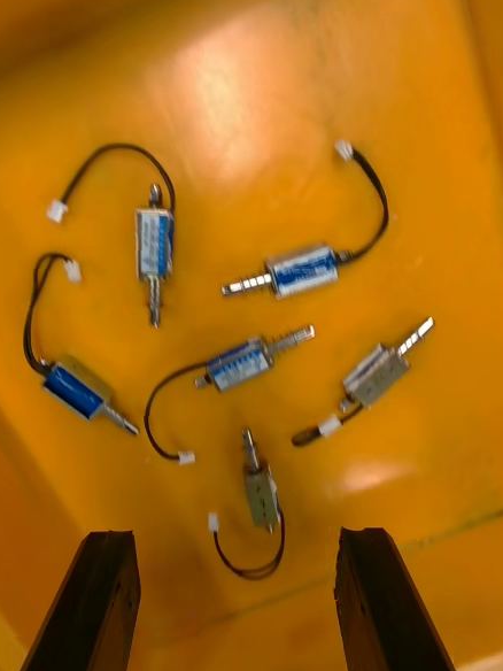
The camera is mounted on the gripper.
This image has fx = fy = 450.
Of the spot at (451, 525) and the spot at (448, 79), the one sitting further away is the spot at (451, 525).
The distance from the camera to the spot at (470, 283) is 8.7 inches.
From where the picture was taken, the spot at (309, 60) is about 7.4 inches away.
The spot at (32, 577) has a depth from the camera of 8.0 inches.
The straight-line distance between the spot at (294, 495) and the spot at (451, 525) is 3.8 inches.
